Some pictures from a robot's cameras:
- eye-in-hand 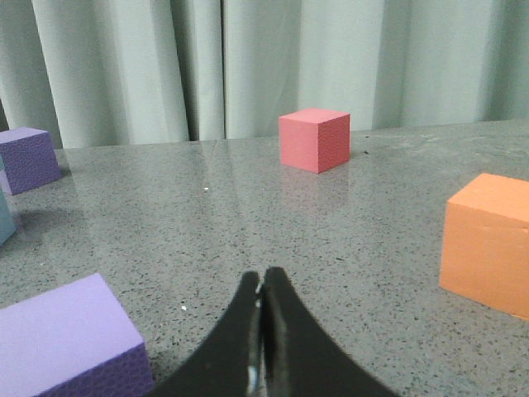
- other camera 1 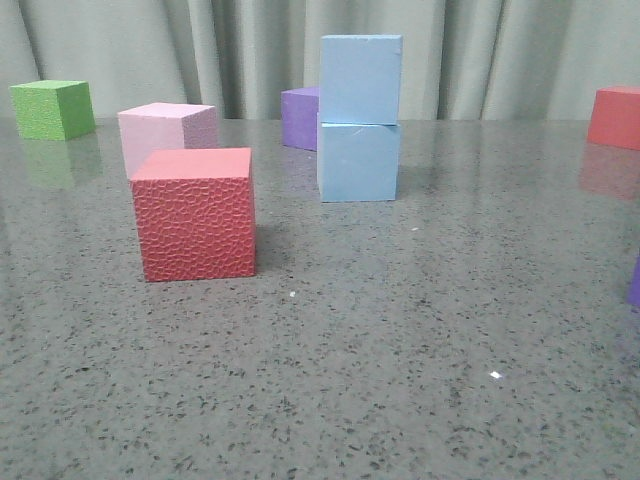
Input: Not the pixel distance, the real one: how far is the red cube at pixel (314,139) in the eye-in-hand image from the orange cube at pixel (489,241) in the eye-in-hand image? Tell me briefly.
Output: Straight line: 9.8 inches.
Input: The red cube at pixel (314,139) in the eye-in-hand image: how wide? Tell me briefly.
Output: roughly 3.3 inches
